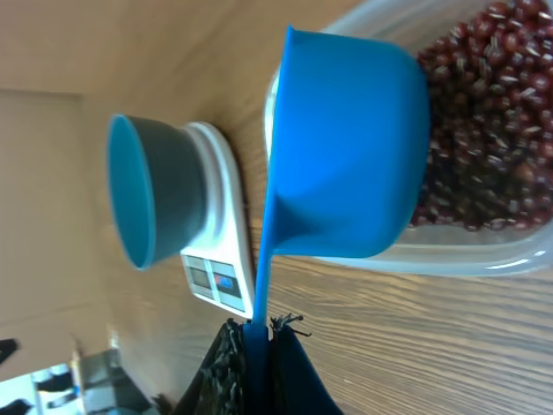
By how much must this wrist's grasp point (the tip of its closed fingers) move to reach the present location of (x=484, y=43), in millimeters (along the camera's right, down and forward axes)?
(86, -100, 56)

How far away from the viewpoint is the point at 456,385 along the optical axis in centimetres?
23.0

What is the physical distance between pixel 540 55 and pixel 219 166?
0.966 feet

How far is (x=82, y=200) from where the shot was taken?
3.577 ft

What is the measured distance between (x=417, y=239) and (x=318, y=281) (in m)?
0.15

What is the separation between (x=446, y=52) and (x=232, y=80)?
26.5cm

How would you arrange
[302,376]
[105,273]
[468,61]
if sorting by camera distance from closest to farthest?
1. [302,376]
2. [468,61]
3. [105,273]

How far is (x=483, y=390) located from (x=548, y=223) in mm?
126

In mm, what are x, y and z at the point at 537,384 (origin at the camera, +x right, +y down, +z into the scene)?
(133, 90, 193)

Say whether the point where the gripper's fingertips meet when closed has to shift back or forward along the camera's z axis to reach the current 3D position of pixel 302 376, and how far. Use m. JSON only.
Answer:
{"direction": "back", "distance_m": 0.030}

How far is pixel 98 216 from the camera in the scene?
3.516 feet

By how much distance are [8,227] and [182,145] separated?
0.86m

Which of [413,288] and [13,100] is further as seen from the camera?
[13,100]

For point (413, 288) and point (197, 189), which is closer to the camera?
point (413, 288)

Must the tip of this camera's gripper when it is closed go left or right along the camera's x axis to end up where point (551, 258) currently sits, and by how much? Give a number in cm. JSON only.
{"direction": "right", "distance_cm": 9.0}

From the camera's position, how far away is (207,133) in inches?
15.74

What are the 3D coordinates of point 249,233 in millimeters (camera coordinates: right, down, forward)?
(-29, 28, 401)

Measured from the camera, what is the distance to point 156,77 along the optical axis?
0.57 metres

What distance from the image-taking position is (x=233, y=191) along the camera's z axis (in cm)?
38.5

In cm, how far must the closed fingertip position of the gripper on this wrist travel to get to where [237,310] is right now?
33.5

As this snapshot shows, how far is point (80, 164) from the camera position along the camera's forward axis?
1085 millimetres

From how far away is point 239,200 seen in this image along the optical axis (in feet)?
1.28

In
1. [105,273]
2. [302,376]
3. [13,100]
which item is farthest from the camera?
[105,273]

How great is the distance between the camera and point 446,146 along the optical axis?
17.4cm

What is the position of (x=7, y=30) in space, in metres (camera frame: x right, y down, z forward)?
(-0.489, -0.322, 0.659)

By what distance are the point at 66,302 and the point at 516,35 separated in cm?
120.1

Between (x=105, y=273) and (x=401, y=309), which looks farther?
(x=105, y=273)
